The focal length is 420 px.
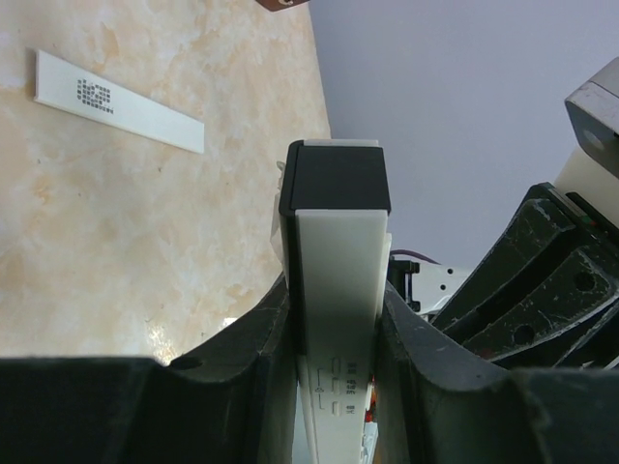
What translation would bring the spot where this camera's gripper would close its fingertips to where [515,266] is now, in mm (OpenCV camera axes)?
(81, -4, 28)

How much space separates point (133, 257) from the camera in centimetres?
30.0

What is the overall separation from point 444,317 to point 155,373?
177mm

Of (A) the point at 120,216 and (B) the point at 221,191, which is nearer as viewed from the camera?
(A) the point at 120,216

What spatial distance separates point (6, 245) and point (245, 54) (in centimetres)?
31.5

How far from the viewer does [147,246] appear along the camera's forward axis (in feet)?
1.030

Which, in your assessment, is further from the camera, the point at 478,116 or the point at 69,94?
the point at 478,116

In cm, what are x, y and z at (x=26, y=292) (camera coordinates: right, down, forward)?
(-15.0, 3.2, 23.0)

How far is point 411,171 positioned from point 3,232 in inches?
26.02

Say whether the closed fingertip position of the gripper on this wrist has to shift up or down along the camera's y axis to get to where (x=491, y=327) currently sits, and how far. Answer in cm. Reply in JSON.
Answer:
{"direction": "down", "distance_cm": 2.2}

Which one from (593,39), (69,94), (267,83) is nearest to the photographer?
(69,94)

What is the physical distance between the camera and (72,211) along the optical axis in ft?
0.840

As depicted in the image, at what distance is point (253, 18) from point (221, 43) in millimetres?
85

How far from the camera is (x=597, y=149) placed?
0.155m

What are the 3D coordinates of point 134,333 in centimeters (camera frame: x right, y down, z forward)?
(-12.2, 7.2, 30.0)

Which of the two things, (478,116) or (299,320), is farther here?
(478,116)

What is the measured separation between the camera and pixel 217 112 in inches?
15.73

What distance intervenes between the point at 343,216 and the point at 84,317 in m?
0.237

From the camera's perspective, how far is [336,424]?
0.463 ft

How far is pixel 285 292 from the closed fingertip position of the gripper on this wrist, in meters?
0.032

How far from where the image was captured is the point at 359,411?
0.444 feet

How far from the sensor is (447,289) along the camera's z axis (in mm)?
486

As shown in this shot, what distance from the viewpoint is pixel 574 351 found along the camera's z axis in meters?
0.176

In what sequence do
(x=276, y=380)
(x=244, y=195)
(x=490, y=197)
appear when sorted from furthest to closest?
(x=490, y=197)
(x=244, y=195)
(x=276, y=380)

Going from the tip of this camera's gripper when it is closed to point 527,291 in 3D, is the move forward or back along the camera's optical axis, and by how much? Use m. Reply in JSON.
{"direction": "forward", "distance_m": 0.031}

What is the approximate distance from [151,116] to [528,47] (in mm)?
578

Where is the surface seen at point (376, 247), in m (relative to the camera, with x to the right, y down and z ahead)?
(0.014, 0.003, 0.089)
